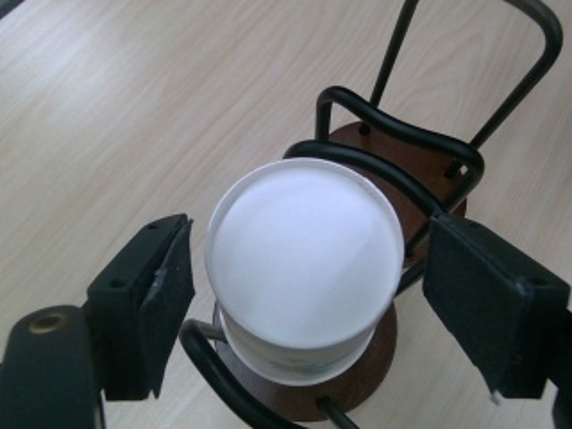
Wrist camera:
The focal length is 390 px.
Report the depth value at the point at (469, 210). (Unit: cm)

about 26.4 centimetres

Report the depth value at the point at (419, 320). (Unit: cm)

about 23.7 centimetres

Report the depth value at the point at (408, 311). (Unit: cm)

about 23.9 centimetres

Report the depth value at the point at (38, 197). (Unit: cm)

about 26.7 centimetres

Report the depth value at the point at (449, 412). (Unit: cm)

about 21.9 centimetres

